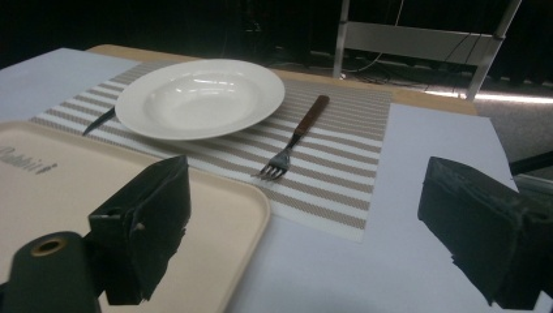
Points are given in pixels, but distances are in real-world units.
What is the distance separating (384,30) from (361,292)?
5.389ft

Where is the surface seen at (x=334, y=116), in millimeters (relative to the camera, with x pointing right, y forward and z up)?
(79, 386, 54)

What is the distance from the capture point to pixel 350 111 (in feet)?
1.303

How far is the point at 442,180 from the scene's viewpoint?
83mm

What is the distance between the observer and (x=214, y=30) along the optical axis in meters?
1.532

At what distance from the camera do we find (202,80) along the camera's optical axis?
1.414ft

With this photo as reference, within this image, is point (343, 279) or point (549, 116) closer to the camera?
point (343, 279)

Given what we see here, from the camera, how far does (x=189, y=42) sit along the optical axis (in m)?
1.565

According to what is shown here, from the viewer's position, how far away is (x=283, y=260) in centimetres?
22.4

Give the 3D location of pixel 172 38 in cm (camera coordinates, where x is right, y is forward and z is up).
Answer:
(-56.3, 153.9, 64.3)

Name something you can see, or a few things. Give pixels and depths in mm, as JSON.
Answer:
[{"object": "plate", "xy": [198, 98], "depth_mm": 412}, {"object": "fork", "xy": [294, 140], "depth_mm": 340}]

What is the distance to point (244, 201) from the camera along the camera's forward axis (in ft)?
0.876

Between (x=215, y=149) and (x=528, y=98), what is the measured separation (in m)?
2.102

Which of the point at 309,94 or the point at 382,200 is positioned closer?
the point at 382,200

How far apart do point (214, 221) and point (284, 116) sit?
187 millimetres

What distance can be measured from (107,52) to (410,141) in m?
0.645

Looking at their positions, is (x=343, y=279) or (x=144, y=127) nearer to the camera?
(x=343, y=279)

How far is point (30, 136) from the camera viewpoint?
35.0 cm
